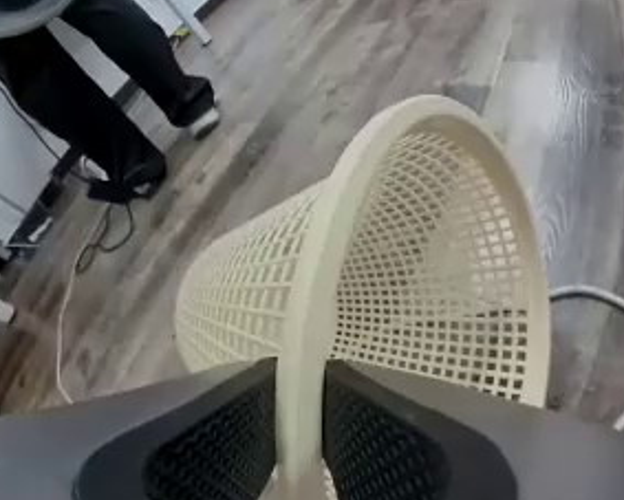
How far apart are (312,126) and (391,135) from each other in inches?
20.78

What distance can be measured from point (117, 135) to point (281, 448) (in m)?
0.923

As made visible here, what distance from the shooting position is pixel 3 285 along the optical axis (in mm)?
1306

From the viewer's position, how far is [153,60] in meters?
0.730

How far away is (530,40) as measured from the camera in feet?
1.416

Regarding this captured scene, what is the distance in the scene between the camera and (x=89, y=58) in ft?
4.539

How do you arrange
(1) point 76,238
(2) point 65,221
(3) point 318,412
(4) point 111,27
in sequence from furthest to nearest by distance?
(2) point 65,221 > (1) point 76,238 > (4) point 111,27 > (3) point 318,412

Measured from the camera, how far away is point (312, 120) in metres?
0.624

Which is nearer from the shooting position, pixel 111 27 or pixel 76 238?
pixel 111 27

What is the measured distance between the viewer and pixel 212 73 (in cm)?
109.0

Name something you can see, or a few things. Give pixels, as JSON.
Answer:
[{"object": "cream mesh wastebasket", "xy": [411, 272]}]

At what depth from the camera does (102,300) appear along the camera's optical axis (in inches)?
27.97

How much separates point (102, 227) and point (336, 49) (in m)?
0.845

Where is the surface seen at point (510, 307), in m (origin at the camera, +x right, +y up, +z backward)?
(0.126, -0.039, -0.197)

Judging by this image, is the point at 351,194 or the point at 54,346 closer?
the point at 351,194

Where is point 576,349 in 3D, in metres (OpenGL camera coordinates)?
(0.240, -0.098, -0.260)

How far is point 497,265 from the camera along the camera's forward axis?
0.642ft

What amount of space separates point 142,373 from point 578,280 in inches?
24.86
